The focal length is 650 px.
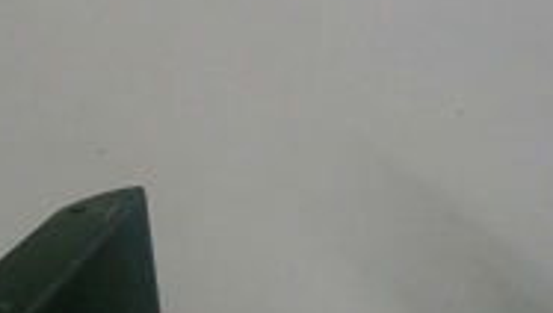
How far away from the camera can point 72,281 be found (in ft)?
0.252

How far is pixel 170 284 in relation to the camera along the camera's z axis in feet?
0.574

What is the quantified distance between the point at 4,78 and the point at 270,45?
10.5 cm

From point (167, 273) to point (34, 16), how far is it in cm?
13.3

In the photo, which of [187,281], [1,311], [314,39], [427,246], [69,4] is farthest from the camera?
[69,4]

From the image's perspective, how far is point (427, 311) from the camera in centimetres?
14.3

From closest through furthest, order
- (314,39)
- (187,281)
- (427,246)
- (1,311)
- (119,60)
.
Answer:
1. (1,311)
2. (427,246)
3. (187,281)
4. (314,39)
5. (119,60)

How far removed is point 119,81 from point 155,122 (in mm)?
25

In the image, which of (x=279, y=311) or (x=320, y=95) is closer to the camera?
(x=279, y=311)

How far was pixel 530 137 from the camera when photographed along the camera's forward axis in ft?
0.514

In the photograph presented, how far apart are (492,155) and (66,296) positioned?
0.377 ft

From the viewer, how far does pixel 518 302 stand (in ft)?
0.446

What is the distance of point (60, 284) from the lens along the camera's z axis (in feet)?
0.245

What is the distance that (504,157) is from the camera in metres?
0.156

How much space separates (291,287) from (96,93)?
10.5cm

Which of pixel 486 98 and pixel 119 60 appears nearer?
pixel 486 98

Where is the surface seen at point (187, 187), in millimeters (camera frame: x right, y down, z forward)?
(-25, 9, 190)

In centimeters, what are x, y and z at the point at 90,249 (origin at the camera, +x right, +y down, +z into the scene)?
(-2.3, 1.2, 8.2)

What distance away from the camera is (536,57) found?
0.551 feet

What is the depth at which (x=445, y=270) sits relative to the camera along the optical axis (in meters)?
0.146

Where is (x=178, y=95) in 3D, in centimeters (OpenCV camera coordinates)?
(-3.0, -1.8, 21.0)

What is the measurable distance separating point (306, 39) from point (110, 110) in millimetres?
68

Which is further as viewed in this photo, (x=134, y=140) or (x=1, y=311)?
(x=134, y=140)
